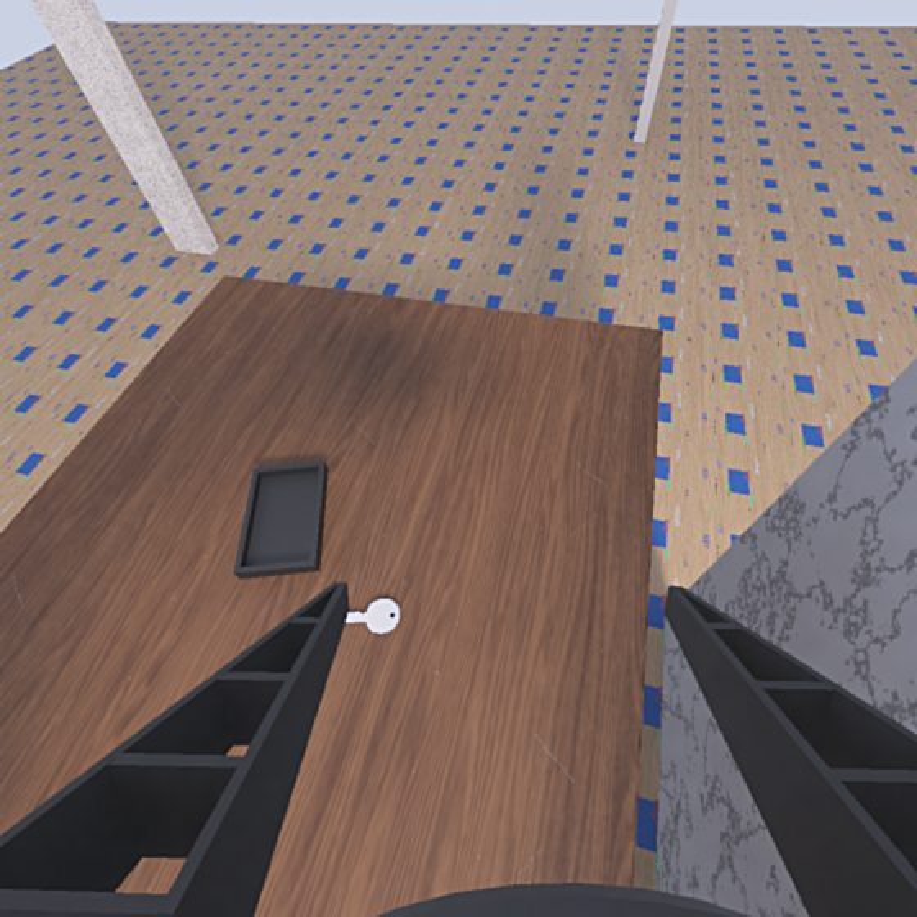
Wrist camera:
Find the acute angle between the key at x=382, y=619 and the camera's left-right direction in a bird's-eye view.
10 degrees
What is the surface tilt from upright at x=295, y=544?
90 degrees
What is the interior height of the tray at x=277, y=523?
0.8 cm
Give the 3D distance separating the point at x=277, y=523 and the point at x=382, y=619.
12.0 cm
